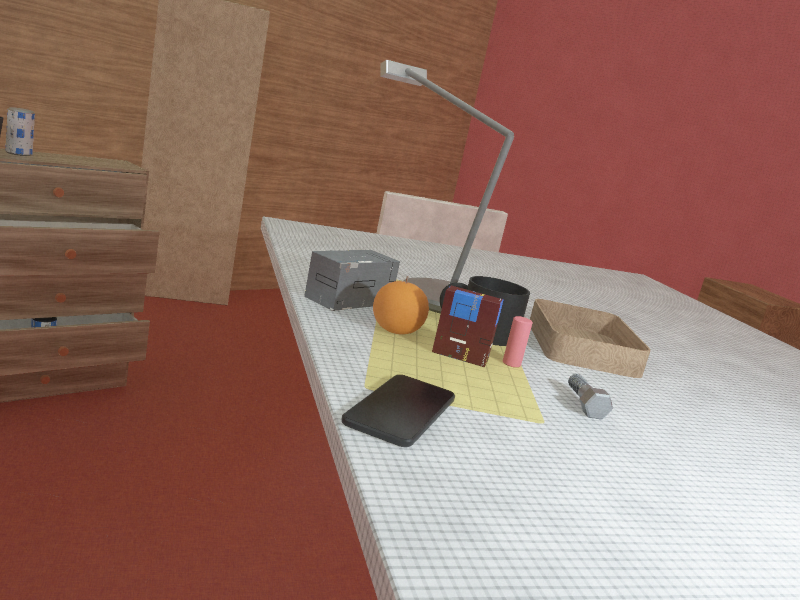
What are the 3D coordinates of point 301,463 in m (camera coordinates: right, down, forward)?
(-0.290, 0.481, 2.056)

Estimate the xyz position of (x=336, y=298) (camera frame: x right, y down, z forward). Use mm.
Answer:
(-91, -2, 997)

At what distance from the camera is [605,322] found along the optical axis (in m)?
1.17

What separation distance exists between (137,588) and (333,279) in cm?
89.2

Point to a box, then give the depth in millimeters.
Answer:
[348,277], 1001 millimeters

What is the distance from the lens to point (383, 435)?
64.7 cm

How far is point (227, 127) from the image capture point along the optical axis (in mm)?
3044

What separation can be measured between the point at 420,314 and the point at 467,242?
23.9 centimetres

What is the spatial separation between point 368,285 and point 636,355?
395mm

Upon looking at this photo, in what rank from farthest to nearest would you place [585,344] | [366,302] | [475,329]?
[366,302] → [585,344] → [475,329]

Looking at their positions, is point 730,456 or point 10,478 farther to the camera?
point 10,478

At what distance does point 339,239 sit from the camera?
1500 mm

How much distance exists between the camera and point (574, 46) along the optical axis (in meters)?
3.79

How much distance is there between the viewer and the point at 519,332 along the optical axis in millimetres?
911

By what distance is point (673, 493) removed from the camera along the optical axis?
2.190ft

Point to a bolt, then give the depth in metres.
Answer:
(591, 398), 0.801 metres

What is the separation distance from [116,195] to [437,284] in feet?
4.16

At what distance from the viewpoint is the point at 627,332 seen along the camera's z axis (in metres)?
1.09

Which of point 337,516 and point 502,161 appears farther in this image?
point 337,516
